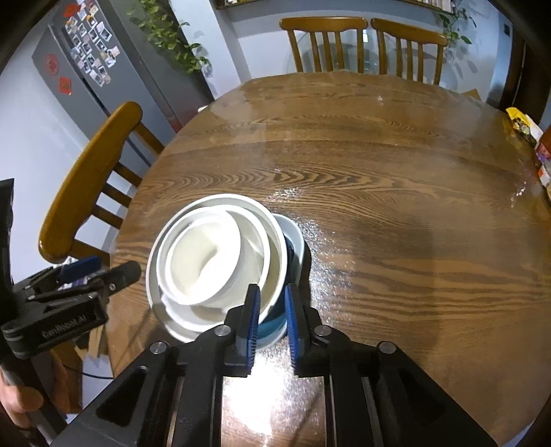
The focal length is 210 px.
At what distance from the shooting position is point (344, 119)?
32.2 cm

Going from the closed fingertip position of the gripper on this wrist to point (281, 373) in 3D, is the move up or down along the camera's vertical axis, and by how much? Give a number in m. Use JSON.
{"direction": "down", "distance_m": 0.100}

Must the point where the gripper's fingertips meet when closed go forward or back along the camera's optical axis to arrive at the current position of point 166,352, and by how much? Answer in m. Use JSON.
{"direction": "back", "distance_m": 0.067}

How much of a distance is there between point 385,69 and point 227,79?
93.1 cm

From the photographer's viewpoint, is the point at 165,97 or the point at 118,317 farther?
the point at 165,97

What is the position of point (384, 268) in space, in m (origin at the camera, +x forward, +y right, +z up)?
(0.203, 0.118, -0.035)

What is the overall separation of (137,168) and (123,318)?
1.439 meters

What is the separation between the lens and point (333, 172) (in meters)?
0.273

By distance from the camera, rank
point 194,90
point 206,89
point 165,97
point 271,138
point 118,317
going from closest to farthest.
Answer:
1. point 118,317
2. point 271,138
3. point 165,97
4. point 194,90
5. point 206,89

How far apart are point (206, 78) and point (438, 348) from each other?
1.554 metres

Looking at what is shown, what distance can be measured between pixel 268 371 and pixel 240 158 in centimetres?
30.2

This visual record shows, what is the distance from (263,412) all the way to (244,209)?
0.205 meters

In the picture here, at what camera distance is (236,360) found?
0.066 metres

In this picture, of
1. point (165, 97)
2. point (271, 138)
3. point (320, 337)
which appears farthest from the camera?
point (165, 97)

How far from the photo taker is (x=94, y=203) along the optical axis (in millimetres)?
342

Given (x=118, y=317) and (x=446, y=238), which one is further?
(x=118, y=317)

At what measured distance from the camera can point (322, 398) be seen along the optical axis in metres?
0.157

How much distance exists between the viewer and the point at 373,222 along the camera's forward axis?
0.229m

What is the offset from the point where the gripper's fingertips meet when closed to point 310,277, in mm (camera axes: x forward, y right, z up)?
(89, 38, -8)

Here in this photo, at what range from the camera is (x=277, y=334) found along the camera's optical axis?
0.175 m

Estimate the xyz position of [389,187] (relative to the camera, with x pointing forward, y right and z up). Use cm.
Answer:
(24.4, 15.1, 6.2)

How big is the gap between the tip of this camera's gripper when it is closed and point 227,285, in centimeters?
3.6

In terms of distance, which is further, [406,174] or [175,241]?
[406,174]

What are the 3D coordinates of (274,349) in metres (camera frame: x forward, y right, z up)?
(0.191, 0.001, -0.115)

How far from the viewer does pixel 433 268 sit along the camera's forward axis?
0.612 feet

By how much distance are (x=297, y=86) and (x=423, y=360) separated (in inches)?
22.00

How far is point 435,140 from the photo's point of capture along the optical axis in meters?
0.264
